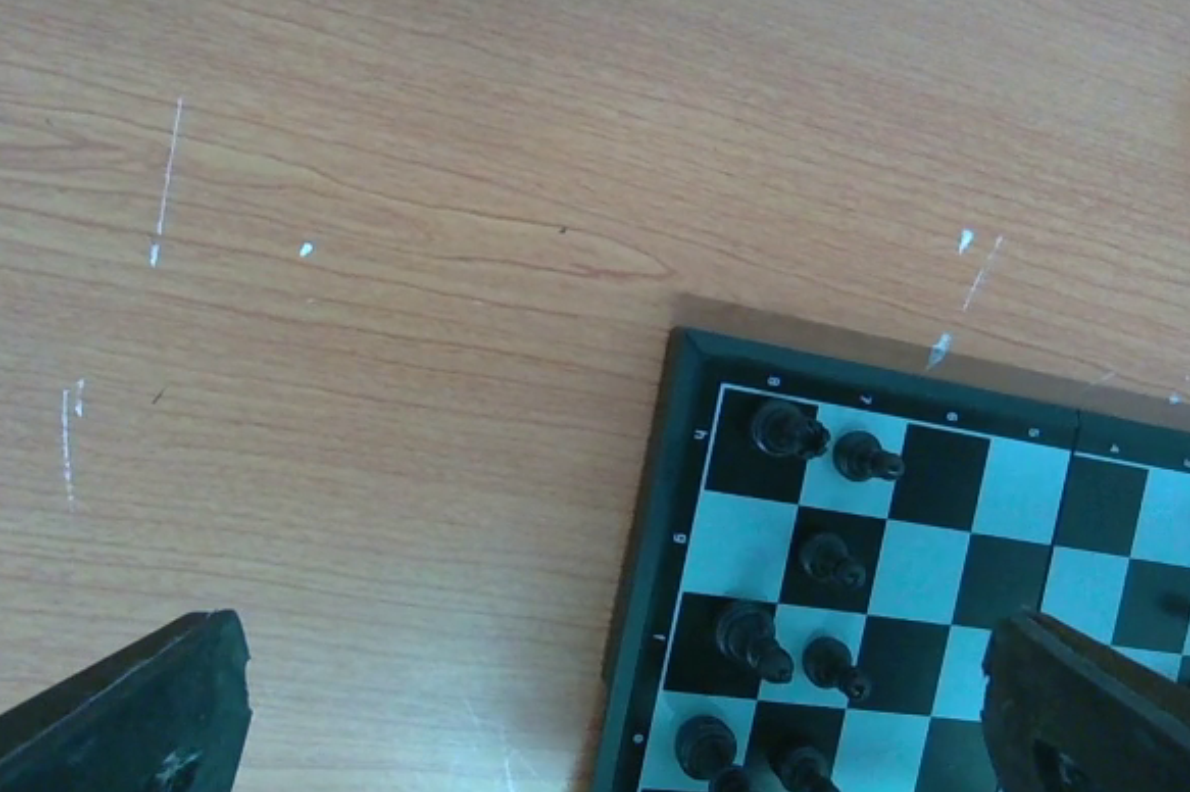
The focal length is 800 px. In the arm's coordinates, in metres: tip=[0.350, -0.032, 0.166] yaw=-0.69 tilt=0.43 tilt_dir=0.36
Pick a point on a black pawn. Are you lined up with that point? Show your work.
Black pawn: at (860, 458)
Going straight down, the gripper lands at: (504, 459)
Error right in the image ≈ 0.106 m
Error up in the image ≈ 0.001 m
Image right, in the arm's axes = (cos(yaw), sin(yaw)) = (cos(-0.69), sin(-0.69)) = (0.771, -0.637)
Image up, in the arm's axes = (-sin(yaw), cos(yaw)) = (0.637, 0.771)
Move = error right × image right + error up × image up = 0.106 × (0.771, -0.637) + 0.001 × (0.637, 0.771) = (0.082, -0.067) m
Goal = tip + move = (0.350, -0.032) + (0.082, -0.067) = (0.432, -0.099) m
Distance to move = √(0.082² + (-0.067)²) = 0.106 m
Lined up (within 0.02 m)? 0.106 ≥ 0.02, so no
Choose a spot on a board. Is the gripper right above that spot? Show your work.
Board: at (1078, 515)
Going straight down, the gripper lands at: (504, 459)
Error right in the image ≈ 0.193 m
Error up in the image ≈ -0.023 m
Image right, in the arm's axes = (cos(yaw), sin(yaw)) = (cos(-0.69), sin(-0.69)) = (0.771, -0.637)
Image up, in the arm's axes = (-sin(yaw), cos(yaw)) = (0.637, 0.771)
Move = error right × image right + error up × image up = 0.193 × (0.771, -0.637) + (-0.023) × (0.637, 0.771) = (0.134, -0.141) m
Goal = tip + move = (0.350, -0.032) + (0.134, -0.141) = (0.484, -0.173) m
Distance to move = √(0.134² + (-0.141)²) = 0.195 m
Lined up (within 0.02 m)? 0.195 ≥ 0.02, so no
